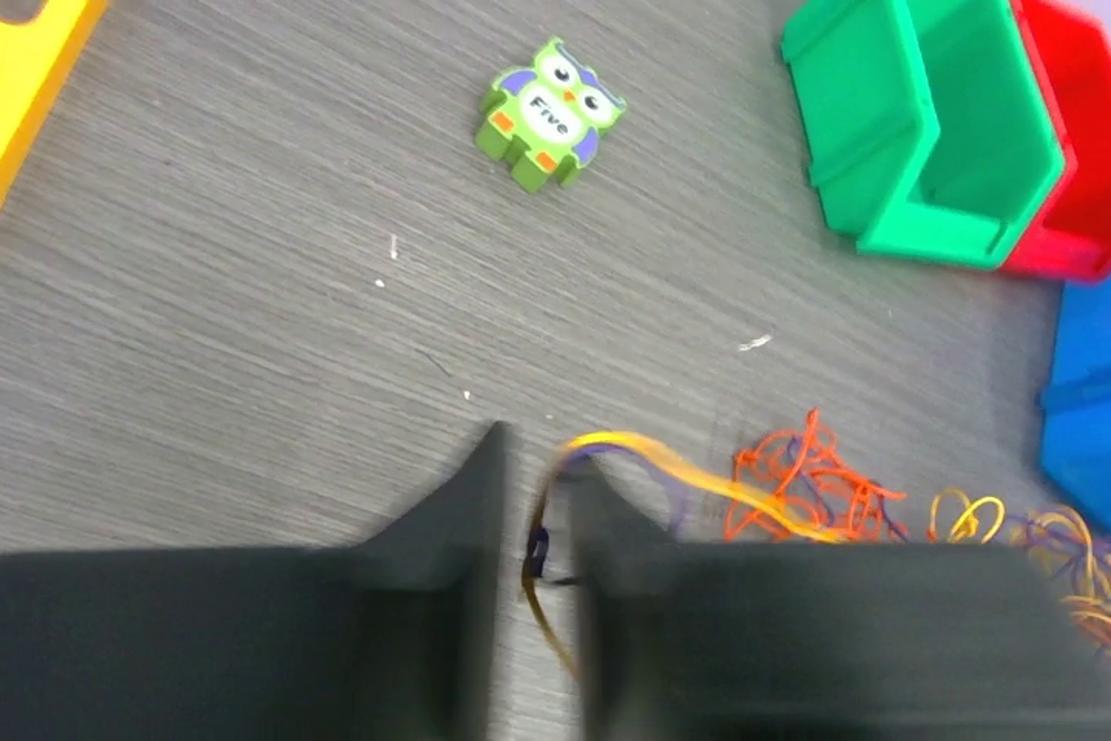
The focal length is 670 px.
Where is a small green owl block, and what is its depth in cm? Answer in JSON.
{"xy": [551, 108], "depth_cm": 30.4}
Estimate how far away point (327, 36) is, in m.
0.287
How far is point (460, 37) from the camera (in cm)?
31.8
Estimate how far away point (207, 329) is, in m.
0.231
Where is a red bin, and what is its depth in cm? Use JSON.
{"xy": [1100, 207], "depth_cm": 45.4}
